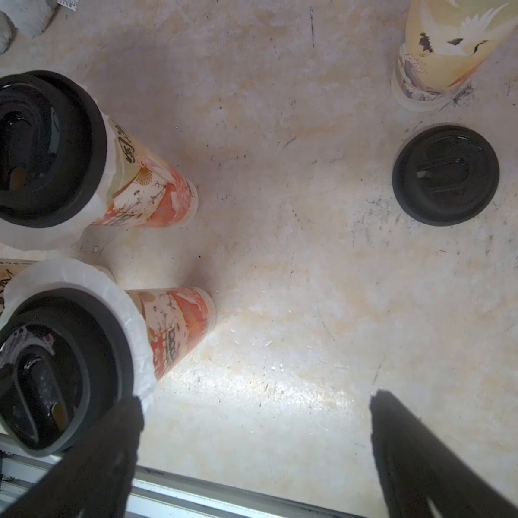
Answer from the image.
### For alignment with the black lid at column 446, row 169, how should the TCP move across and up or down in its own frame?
You'd move 17.8 cm to the right and 3.3 cm up.

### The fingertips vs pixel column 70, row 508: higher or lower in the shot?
In the shot, the fingertips appear higher than pixel column 70, row 508.

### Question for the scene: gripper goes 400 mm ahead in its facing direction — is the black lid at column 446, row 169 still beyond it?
Nope.

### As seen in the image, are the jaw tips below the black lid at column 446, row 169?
Yep.

